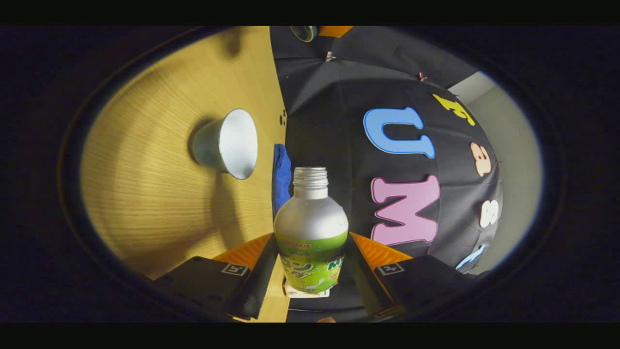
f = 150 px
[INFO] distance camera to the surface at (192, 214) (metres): 0.103
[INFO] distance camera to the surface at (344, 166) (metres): 0.553
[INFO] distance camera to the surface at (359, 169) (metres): 0.536
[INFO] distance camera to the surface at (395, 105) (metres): 0.483
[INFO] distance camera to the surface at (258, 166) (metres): 0.305
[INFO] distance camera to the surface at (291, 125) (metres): 0.643
